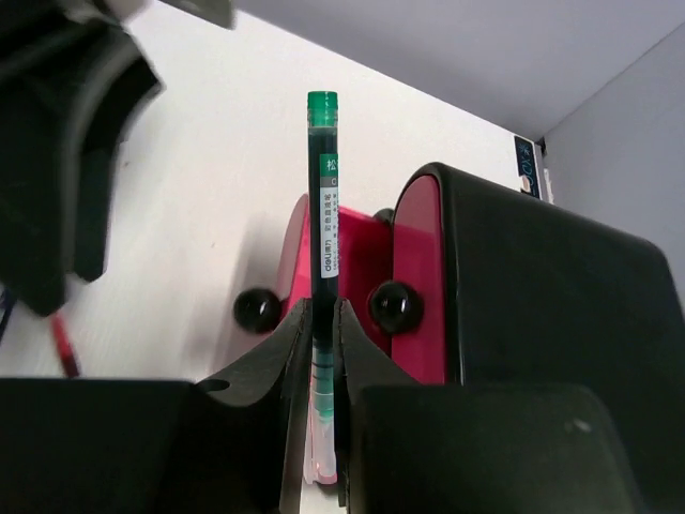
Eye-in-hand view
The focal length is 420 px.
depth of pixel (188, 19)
Around 45.1 cm
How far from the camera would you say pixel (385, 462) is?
Around 3.1 cm
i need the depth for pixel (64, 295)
Around 17.7 cm
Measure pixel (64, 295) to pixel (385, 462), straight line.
Around 19.1 cm
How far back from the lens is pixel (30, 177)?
Around 16.1 cm
